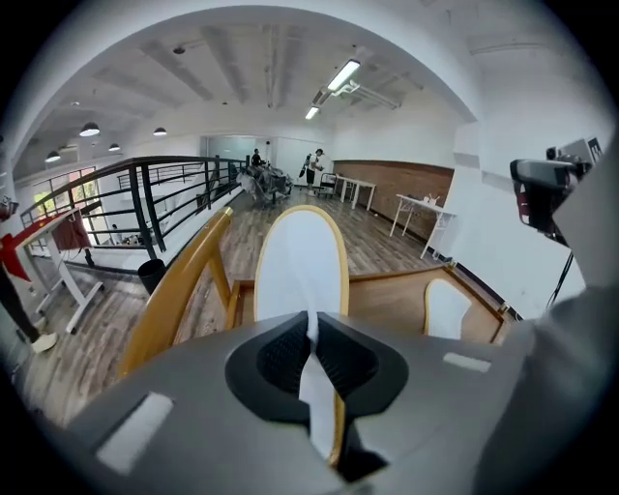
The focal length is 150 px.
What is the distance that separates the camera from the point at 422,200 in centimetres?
197.6

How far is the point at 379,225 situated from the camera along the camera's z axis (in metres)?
2.900

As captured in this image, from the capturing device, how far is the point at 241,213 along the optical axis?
8.329 ft

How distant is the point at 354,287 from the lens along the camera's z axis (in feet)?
0.966

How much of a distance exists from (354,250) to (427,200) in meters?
1.524

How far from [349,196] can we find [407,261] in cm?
348.3

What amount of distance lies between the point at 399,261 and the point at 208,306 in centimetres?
206.9

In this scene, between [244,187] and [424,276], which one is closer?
[424,276]

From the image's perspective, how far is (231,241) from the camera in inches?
64.66

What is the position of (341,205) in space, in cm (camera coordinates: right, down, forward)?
(85.6, -106.9, 404.8)

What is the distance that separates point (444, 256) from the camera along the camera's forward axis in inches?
69.88

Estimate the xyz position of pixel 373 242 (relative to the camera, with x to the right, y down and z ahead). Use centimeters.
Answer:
(94.3, -0.9, 212.3)

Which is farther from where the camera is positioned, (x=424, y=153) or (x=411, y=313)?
(x=424, y=153)

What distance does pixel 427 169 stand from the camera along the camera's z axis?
2.113 metres

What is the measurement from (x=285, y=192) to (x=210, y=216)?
2.203m

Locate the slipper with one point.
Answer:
(302, 260)

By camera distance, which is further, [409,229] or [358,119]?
[358,119]

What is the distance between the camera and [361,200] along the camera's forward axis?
4284 mm
